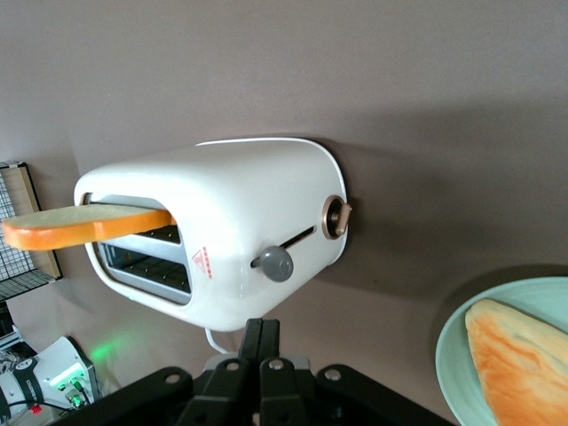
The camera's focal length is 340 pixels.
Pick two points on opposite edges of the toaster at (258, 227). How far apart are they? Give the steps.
Physical size ≈ 25.8 cm
Opposite edges: (92, 266), (350, 206)
Size in the image = √((350 - 92)² + (266 - 206)²) = 265 px
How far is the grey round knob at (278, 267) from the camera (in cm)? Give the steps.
Physical size ≈ 2.3 cm
Opposite edges: (266, 248), (286, 279)
Size in the image = √((286 - 266)² + (279 - 248)²) = 37 px
Depth = focal length · physical size / size in the image = 340 · 2.3 / 37 = 21.1 cm
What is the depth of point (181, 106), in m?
0.435
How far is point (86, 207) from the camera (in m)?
0.275
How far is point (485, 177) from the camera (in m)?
0.262
